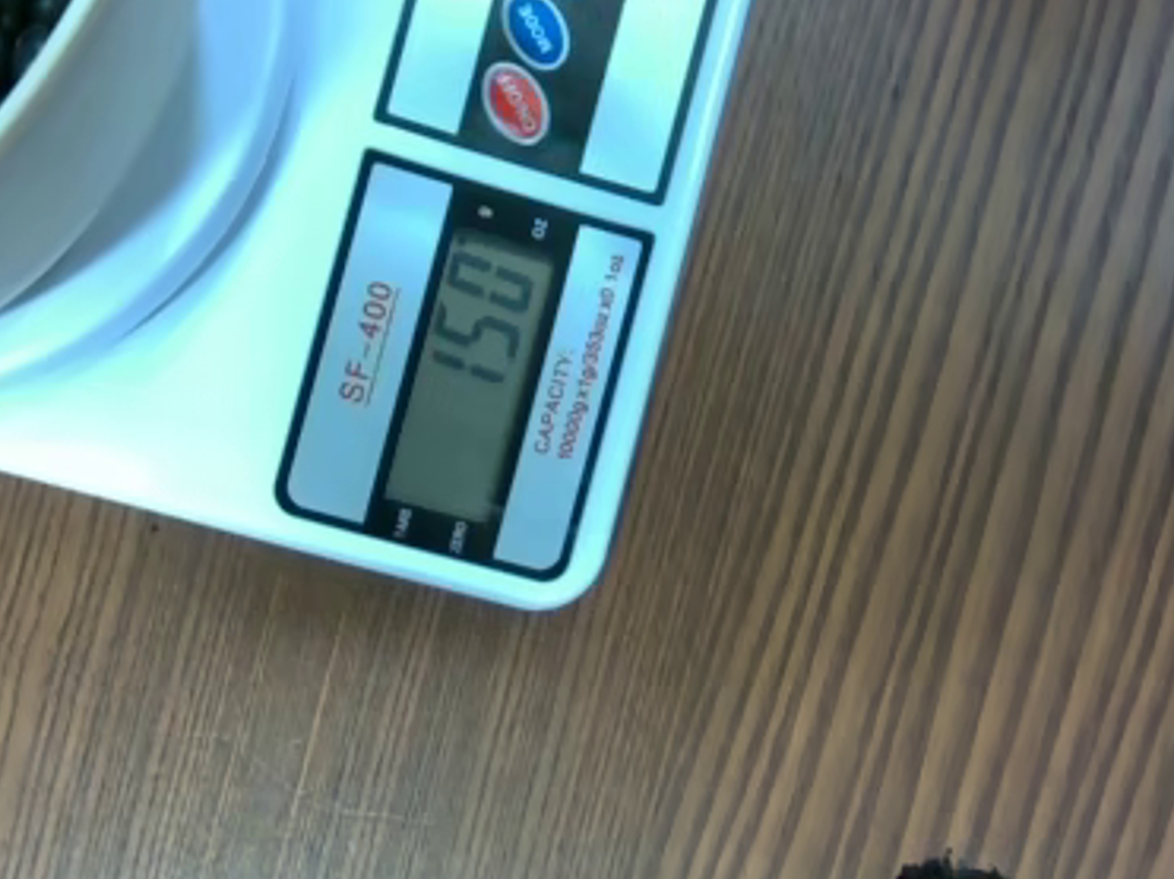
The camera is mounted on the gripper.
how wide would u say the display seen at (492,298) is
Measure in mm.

~20 millimeters

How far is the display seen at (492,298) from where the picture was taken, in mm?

~187 millimeters

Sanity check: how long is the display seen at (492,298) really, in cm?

~5.0 centimeters

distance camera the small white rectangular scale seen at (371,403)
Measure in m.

~0.187 meters

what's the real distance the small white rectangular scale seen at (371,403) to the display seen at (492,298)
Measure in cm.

~2.9 centimeters

